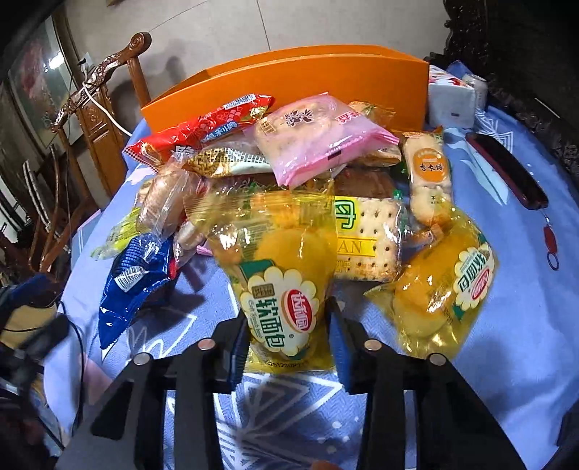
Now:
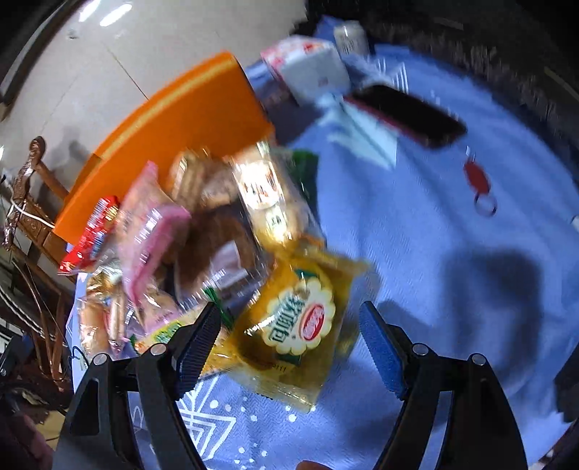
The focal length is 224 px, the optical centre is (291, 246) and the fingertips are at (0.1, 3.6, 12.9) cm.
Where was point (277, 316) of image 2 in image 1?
[468, 265]
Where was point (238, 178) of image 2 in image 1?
[409, 149]
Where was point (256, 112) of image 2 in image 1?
[420, 110]
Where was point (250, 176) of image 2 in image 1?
[422, 153]
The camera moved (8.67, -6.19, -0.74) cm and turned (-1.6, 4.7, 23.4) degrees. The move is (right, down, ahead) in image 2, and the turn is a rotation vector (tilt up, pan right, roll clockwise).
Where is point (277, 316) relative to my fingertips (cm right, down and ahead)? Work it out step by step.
In image 1: (468, 265)
Lens distortion: too large to triangulate
Depth ≈ 10.3 cm
Right of the camera = (x - centre x) * depth / focal length = (277 - 291) * 10.3 / 224 = -0.6 cm
Down from the camera = (y - centre y) * depth / focal length = (316 - 246) * 10.3 / 224 = 3.2 cm
From the fingertips = (right, down, depth) - fingertips = (-0.6, 3.2, 10.3) - (0.1, 3.6, 12.9) = (-0.7, -0.4, -2.6) cm
Between the fingers? yes
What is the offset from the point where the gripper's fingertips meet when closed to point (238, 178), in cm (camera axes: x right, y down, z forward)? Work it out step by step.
In image 1: (409, 149)
Lens distortion: too large to triangulate
Depth ≈ 16.6 cm
Right of the camera ≈ -4.1 cm
Down from the camera ≈ -5.3 cm
From the fingertips = (right, down, depth) - fingertips = (-4.1, -5.3, 16.6) - (0.1, 3.6, 12.9) = (-4.2, -8.9, 3.7) cm
Between the fingers? no
